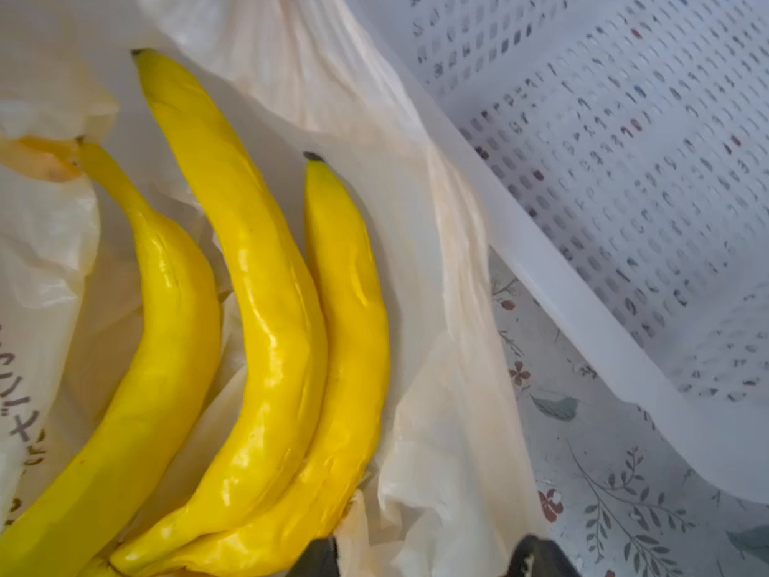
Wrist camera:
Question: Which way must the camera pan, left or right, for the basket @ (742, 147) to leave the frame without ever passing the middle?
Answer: Left

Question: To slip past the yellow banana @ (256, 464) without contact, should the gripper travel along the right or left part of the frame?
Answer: Right

